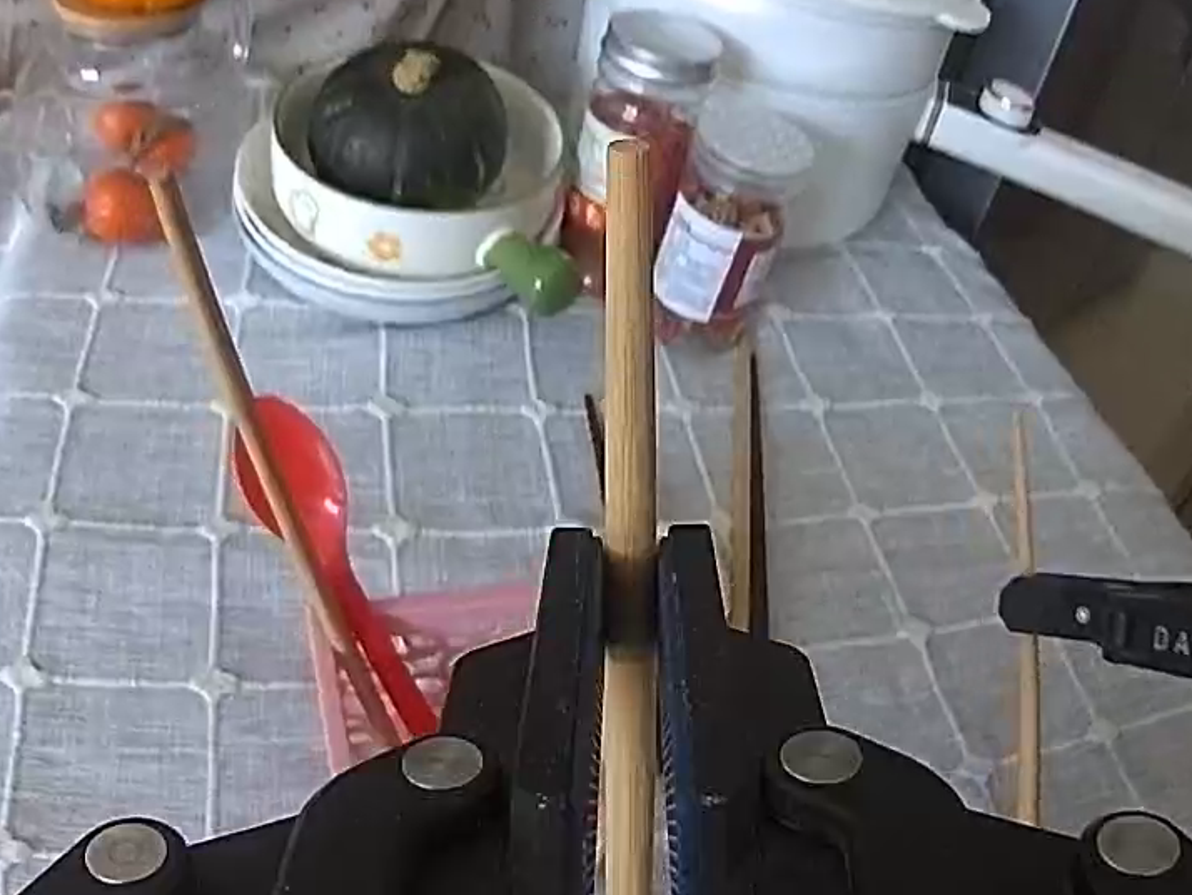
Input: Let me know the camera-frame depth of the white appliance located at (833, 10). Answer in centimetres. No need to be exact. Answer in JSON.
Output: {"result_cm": 51}
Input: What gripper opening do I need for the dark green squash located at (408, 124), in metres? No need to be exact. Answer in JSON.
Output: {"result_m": 0.10}
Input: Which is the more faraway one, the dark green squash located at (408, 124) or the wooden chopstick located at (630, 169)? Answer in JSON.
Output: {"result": "dark green squash"}
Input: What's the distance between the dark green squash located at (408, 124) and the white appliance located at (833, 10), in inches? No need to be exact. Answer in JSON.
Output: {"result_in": 9}
